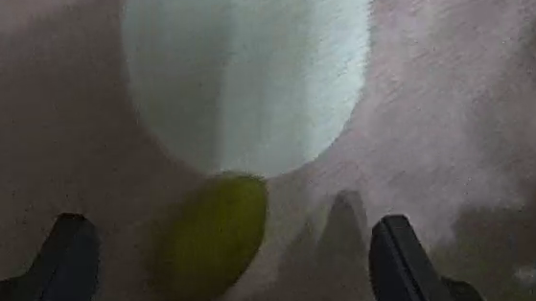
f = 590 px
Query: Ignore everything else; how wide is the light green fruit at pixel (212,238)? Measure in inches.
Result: Roughly 0.7 inches
